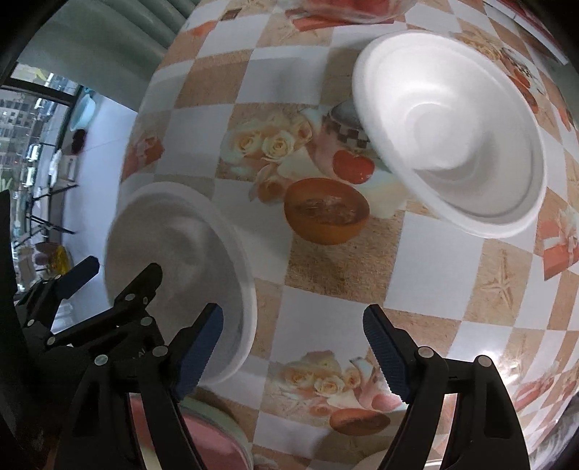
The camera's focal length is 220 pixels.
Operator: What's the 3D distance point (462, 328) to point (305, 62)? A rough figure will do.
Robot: Looks like 238 mm.
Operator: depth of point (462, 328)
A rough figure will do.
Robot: Estimated at 121 mm.
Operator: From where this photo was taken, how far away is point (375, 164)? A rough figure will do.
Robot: Approximately 130 mm.
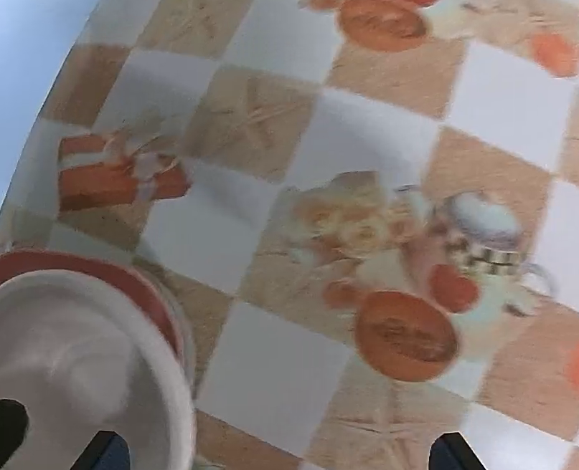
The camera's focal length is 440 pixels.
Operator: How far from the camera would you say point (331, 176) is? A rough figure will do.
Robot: Close to 229 mm.
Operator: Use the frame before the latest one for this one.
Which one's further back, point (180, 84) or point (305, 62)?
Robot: point (180, 84)
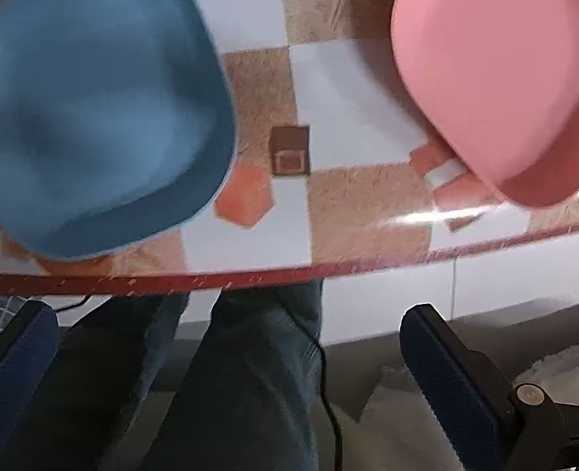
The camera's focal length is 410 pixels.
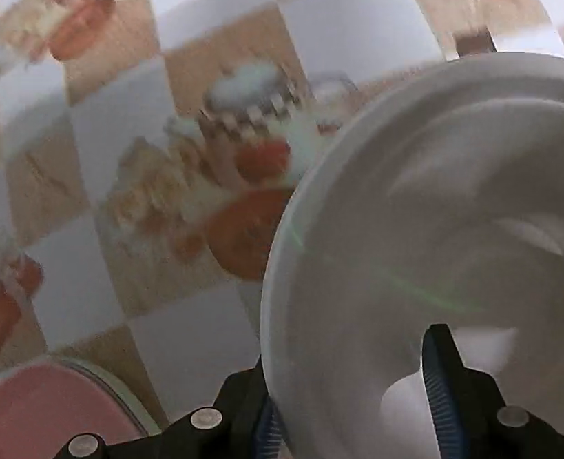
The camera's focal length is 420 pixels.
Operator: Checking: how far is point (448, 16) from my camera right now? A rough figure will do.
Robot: Around 177 mm.
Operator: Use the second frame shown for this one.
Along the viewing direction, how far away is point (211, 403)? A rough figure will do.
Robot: It's about 222 mm away.
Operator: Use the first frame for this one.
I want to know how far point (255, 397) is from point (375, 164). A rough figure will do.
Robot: I get 204 mm.
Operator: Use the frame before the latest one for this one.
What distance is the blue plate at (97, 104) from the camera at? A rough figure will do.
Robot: About 183 mm.
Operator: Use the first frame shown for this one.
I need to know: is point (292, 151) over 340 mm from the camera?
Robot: No.
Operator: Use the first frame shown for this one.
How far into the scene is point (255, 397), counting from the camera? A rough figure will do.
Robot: 158 mm or so.
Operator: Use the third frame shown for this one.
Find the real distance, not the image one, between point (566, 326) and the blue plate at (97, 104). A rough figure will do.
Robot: Close to 1157 mm.
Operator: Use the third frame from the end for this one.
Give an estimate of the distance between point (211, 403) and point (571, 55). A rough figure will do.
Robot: Close to 293 mm.
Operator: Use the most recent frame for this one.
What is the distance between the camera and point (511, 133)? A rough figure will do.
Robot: 115 mm from the camera.
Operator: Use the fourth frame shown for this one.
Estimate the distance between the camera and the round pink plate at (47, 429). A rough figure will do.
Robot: About 198 mm from the camera.
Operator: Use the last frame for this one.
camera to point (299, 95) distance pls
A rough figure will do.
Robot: It's 192 mm away.
